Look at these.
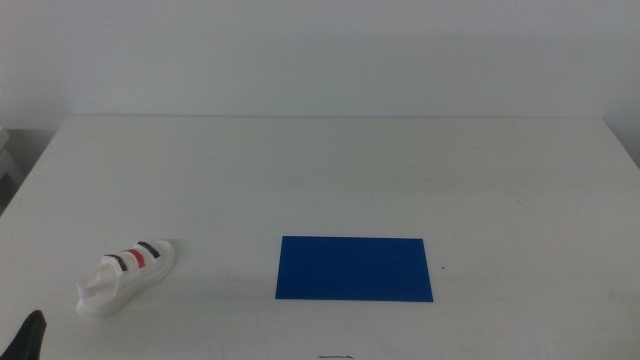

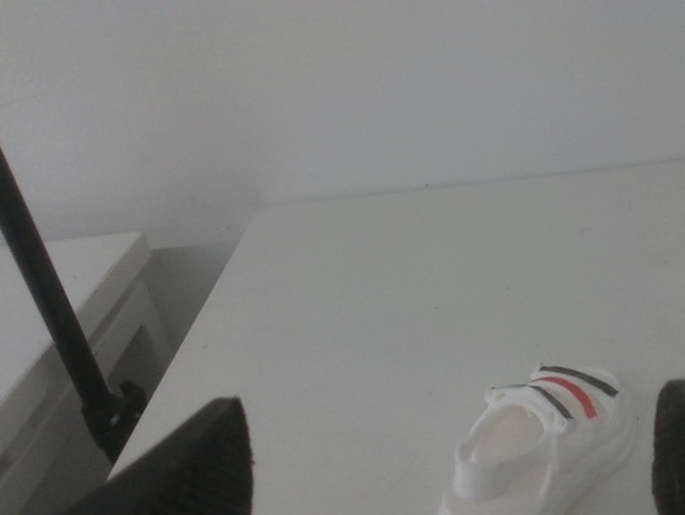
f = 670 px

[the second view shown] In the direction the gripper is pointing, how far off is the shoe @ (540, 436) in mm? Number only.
142

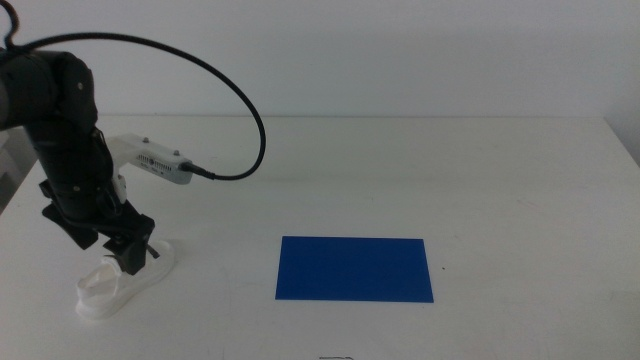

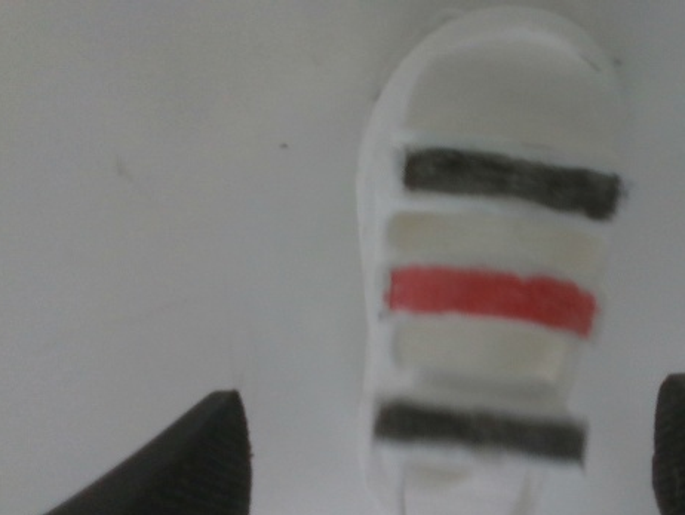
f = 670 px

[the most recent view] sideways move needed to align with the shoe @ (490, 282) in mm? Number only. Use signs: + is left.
-5

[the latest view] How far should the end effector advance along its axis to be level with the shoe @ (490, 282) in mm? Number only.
13

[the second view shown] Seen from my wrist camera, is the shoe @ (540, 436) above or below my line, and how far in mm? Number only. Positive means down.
105

